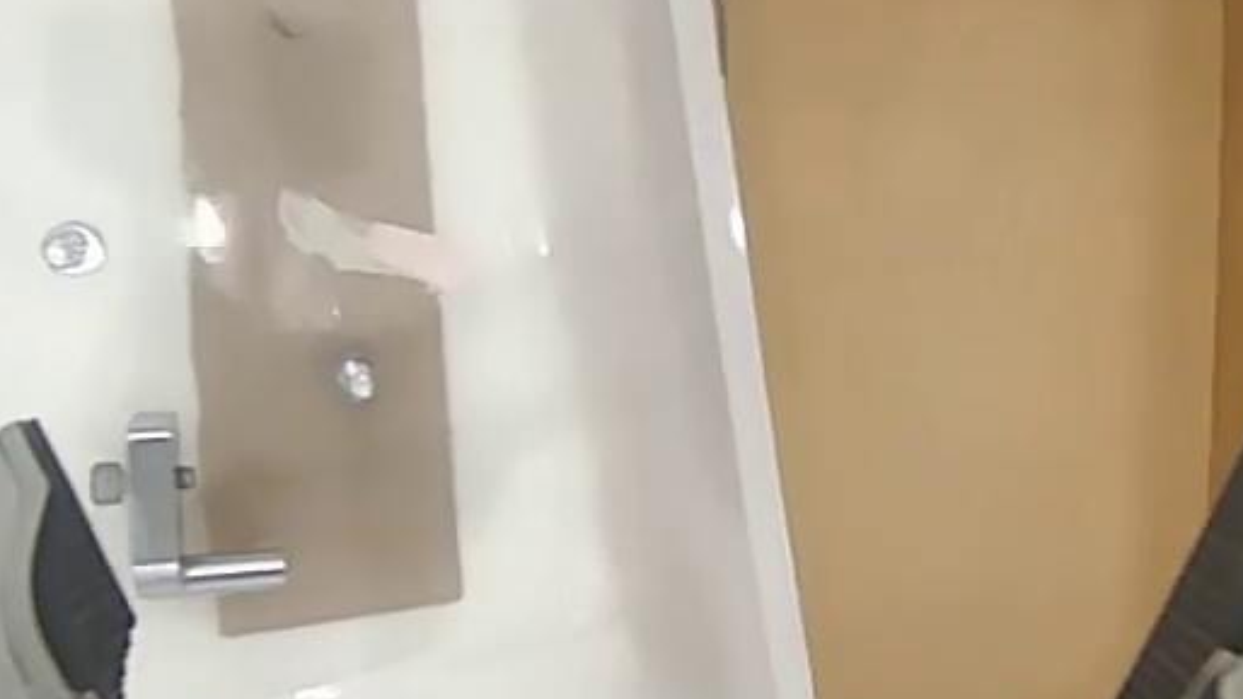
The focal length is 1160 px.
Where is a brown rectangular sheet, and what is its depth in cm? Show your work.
Pixel: (310, 97)
Opposite edges: (192, 190), (431, 175)
Apparent size = √((431 - 192)² + (190 - 175)²) = 239 px
True size ≈ 5.8 cm
Distance = focal length · true size / apparent size = 1160 · 5.8 / 239 = 28.2 cm
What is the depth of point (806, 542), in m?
0.34
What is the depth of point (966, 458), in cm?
35.3
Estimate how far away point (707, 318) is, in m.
0.23
